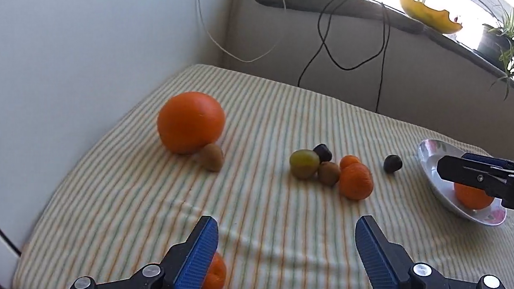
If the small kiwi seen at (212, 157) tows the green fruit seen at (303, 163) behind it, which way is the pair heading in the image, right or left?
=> left
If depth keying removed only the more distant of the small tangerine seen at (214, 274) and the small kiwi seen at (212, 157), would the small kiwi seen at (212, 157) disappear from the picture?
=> yes
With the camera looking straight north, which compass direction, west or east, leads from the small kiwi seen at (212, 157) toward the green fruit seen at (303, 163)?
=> east
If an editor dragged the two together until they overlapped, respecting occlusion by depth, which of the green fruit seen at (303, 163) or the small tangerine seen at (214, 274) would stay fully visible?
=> the small tangerine
